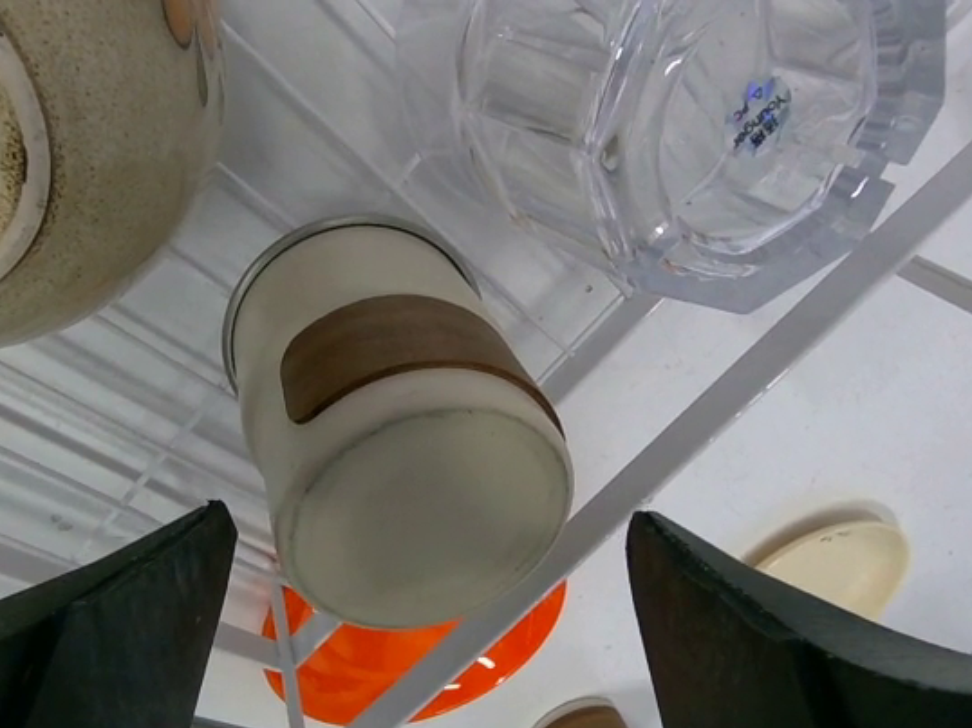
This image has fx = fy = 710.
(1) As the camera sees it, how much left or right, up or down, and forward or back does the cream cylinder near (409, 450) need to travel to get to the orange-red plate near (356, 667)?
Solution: 41 mm to the left, 113 mm down, 222 mm forward
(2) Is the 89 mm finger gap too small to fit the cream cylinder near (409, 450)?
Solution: no
